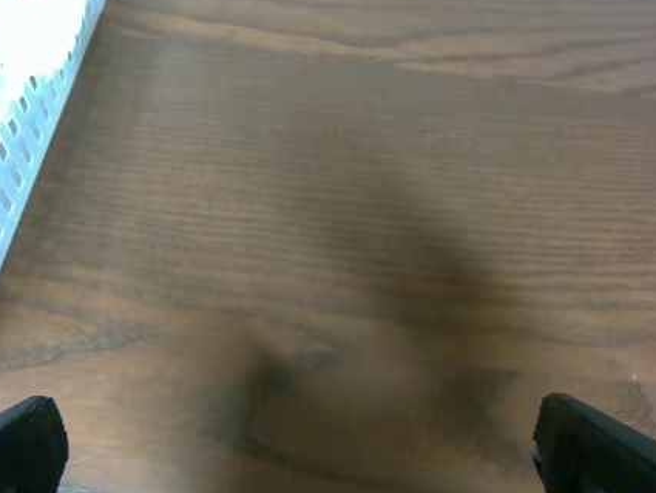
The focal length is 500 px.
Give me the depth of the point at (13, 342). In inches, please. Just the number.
7.6

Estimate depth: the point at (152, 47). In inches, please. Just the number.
11.1

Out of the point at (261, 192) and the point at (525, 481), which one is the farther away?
point at (261, 192)

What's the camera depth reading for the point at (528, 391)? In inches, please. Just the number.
8.5

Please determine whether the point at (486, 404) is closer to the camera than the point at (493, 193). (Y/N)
Y

